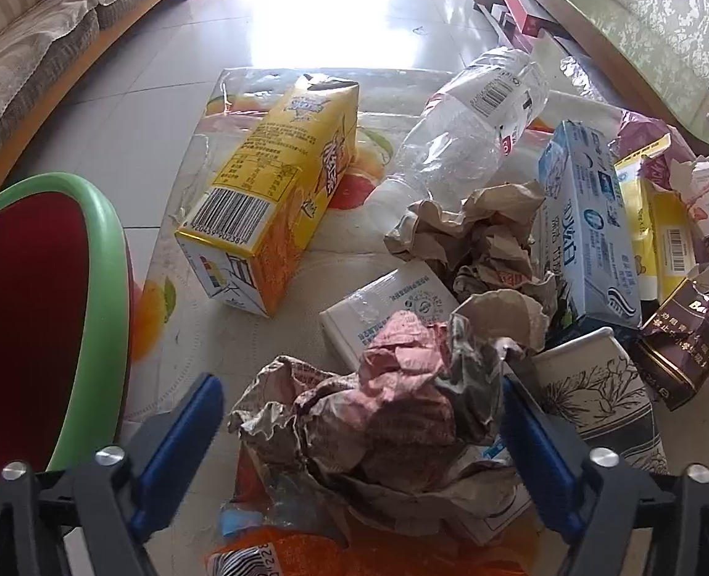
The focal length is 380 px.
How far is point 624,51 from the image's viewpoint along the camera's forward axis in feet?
1.78

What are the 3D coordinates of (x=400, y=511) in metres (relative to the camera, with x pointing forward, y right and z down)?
(0.091, 0.012, 0.061)

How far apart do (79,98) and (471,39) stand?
1.57 meters

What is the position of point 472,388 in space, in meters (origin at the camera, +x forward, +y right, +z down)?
(0.082, 0.027, 0.023)

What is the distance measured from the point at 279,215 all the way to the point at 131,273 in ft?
0.28

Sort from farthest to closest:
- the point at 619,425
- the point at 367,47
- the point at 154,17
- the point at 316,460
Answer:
1. the point at 154,17
2. the point at 367,47
3. the point at 619,425
4. the point at 316,460

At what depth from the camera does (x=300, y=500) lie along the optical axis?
10.4cm

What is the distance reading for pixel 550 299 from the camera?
0.14 metres

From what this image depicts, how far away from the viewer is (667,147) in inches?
7.15

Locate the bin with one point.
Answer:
(13, 333)

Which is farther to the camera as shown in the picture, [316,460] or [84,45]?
[84,45]

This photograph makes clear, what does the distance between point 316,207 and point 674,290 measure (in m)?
0.21

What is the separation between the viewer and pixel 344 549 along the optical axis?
0.10 meters

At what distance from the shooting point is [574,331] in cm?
15.2

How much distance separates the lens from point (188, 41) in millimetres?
1188

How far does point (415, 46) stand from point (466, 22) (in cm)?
47.2

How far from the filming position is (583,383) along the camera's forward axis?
118mm

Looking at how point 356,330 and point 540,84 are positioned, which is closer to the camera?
point 356,330
